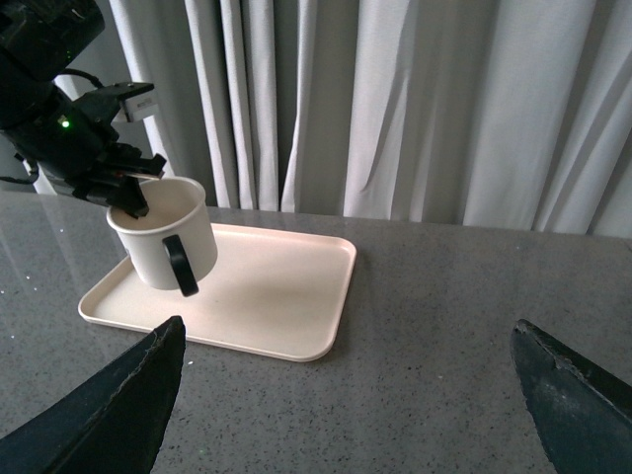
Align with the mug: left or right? left
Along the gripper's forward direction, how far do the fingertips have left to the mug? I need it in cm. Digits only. 23.6
